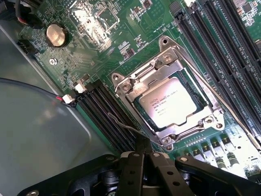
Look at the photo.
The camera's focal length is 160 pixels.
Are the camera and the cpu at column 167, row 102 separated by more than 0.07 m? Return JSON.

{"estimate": true}

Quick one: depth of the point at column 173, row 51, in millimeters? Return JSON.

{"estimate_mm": 134}

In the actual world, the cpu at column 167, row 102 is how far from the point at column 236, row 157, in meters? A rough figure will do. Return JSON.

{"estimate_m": 0.09}

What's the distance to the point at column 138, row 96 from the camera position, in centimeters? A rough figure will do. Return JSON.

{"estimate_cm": 16}

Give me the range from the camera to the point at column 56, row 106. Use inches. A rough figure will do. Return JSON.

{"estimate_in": 7}

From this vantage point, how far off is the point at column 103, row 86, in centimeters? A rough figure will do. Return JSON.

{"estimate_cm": 17}

